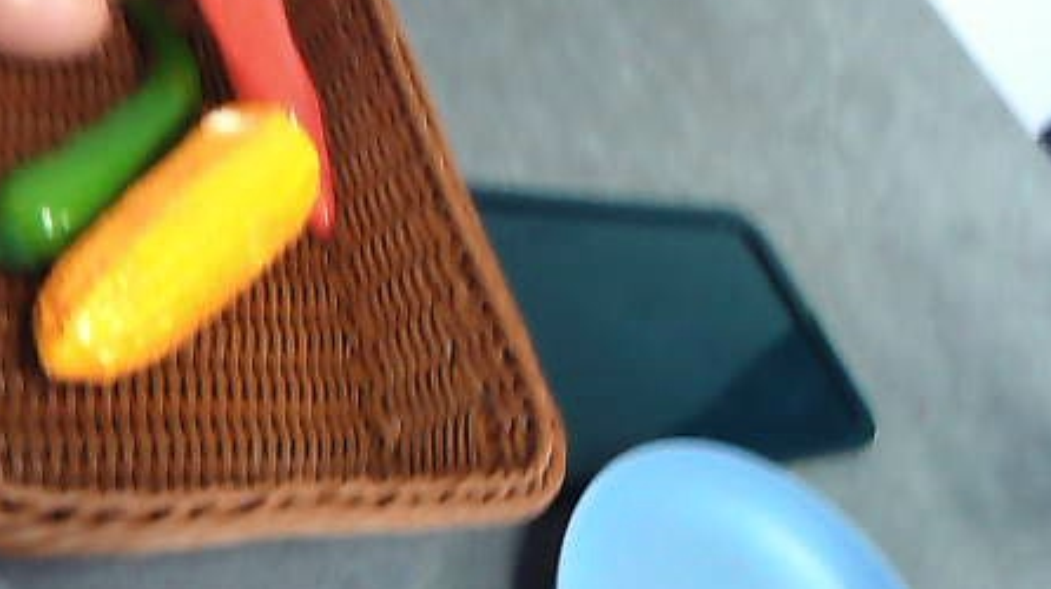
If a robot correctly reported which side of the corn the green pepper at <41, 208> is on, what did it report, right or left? left
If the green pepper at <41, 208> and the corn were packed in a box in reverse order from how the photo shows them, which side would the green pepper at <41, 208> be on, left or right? right
